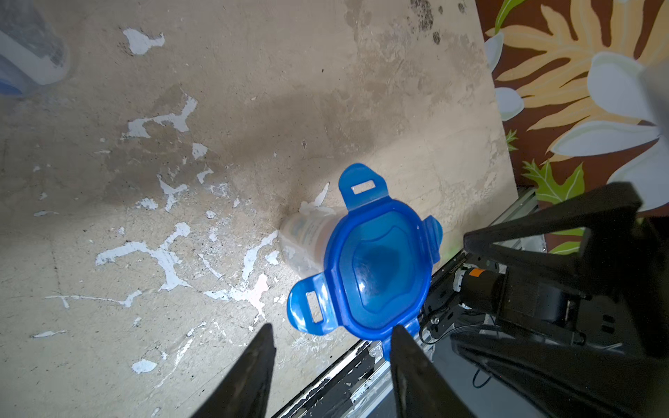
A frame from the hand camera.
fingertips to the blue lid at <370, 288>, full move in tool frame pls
Right: 24 mm, down: 21 mm, forward: 48 mm.

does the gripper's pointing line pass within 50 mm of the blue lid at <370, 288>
Yes.

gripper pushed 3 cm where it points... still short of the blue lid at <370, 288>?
Yes.

